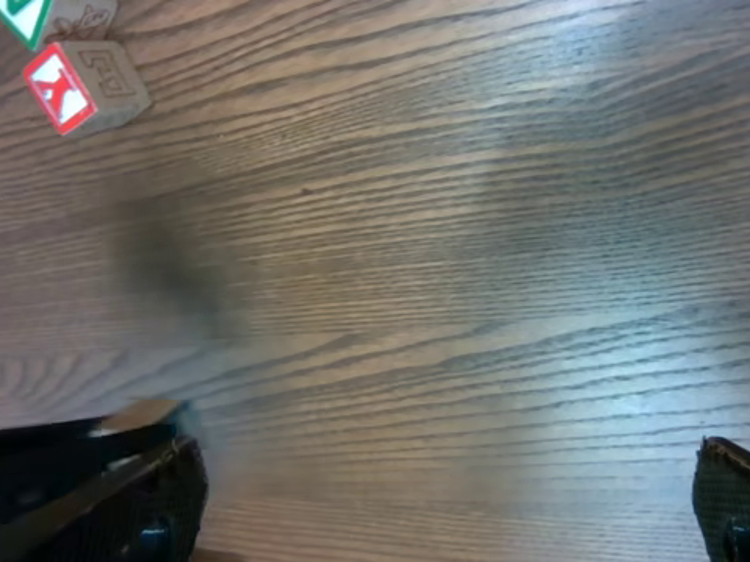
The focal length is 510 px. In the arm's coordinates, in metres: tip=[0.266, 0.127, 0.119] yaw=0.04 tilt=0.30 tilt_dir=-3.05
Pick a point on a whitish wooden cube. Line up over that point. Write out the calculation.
Whitish wooden cube: pixel (88, 88)
Going straight down, the gripper lands at: (542, 234)
Gap right in the image ≈ -0.192 m
Gap up in the image ≈ 0.054 m
Image right, in the arm's axes = (cos(yaw), sin(yaw)) = (cos(0.04), sin(0.04)) = (0.999, 0.040)
Image up, in the arm's axes = (-sin(yaw), cos(yaw)) = (-0.040, 0.999)
Move = gap right · image right + gap up · image up = -0.192 · (0.999, 0.040) + 0.054 · (-0.040, 0.999) = (-0.194, 0.046) m
Target = tip + move = (0.266, 0.127) + (-0.194, 0.046) = (0.072, 0.173) m
Distance to move = √((-0.194)² + 0.046²) = 0.199 m
Lined up to begin with (within 0.02 m)? 0.199 ≥ 0.02, so no
